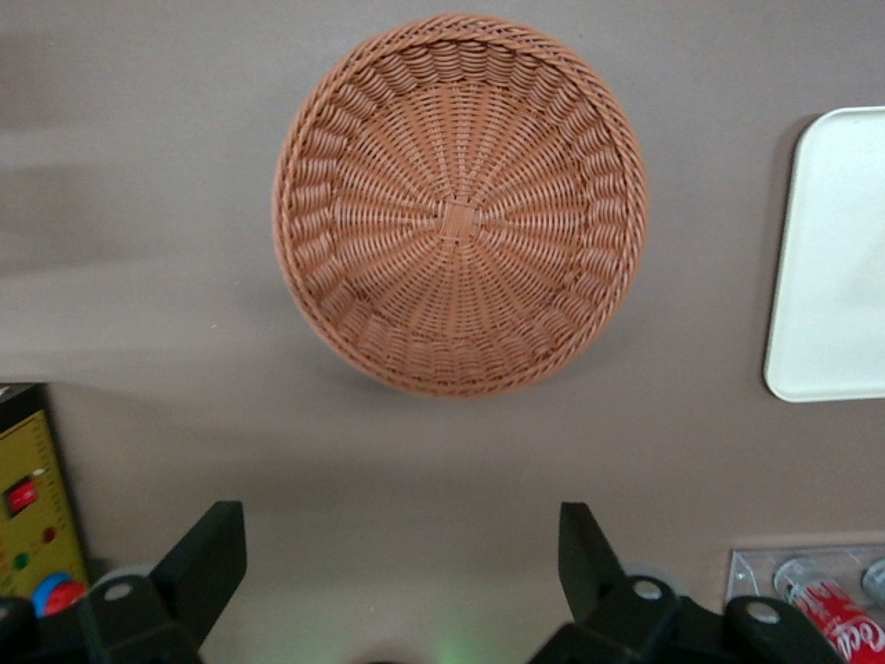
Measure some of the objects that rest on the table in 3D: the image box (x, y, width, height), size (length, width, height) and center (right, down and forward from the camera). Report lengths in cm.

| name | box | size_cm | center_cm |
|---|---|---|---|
| round wicker basket | [274, 14, 372, 383] | [28.1, 27.8, 5.6] | [1.2, -9.1, 44.3] |

